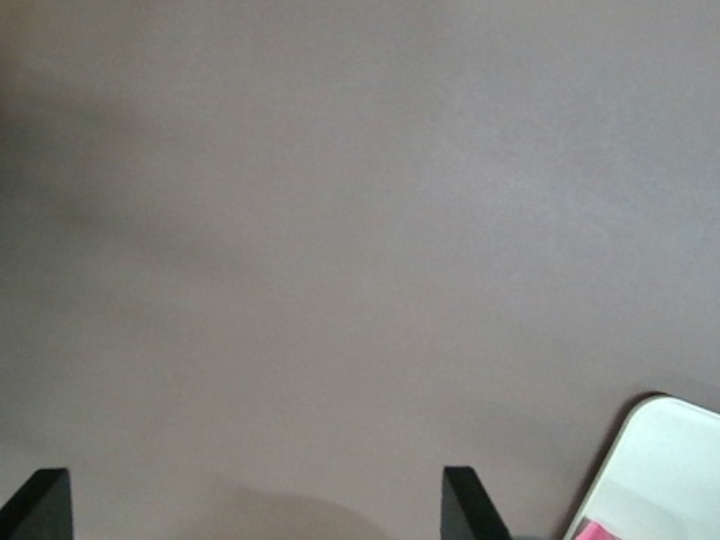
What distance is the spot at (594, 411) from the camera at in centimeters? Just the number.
55.7
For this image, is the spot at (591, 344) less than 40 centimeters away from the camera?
No
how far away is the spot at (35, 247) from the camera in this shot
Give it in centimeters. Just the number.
52.3
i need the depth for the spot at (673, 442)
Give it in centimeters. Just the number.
55.9
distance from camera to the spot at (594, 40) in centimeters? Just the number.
49.6
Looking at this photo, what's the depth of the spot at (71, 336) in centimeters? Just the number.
53.9
